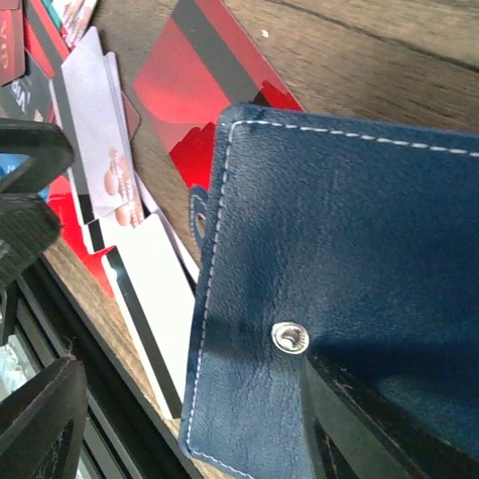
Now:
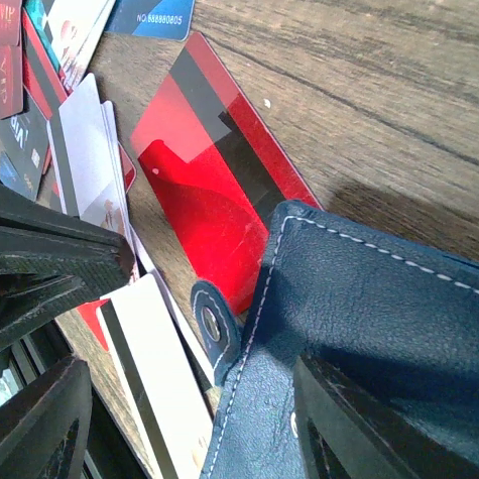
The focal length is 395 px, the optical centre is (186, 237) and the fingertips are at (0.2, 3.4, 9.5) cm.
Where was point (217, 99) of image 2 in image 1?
[217, 36]
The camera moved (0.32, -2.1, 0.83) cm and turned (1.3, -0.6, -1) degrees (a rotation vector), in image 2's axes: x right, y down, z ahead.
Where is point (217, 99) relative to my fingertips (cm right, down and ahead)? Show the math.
In image 1: (217, 36)
Lens distortion: small
Corrected for the turn = (217, 36) rotated by (-1.3, 0.6, 1) degrees = (224, 48)
Disparity in y = 48 - 99 = -51 px
Pixels from centre = 48 - 237 = -189 px
Depth = (focal length · move down - pixels from centre · move ahead) / disparity = (395 · (-2.1) - (-189) · 0.83) / (-51) = (-829.5 - (-156.87)) / (-51) = -672.63 / (-51) = 13.2 cm
Right of the camera = (x - centre x) · depth / focal length = (217 - 186) · 13.2 / 395 = 1.0 cm
Down from the camera = (y - centre y) · depth / focal length = (99 - 237) · 13.2 / 395 = -4.6 cm
Offset = (right, down, depth) - fingertips = (1.0, -4.6, 13.2) - (0.2, 3.4, 9.5) = (0.8, -8.0, 3.7) cm
Would the fingertips close on that exact spot? no
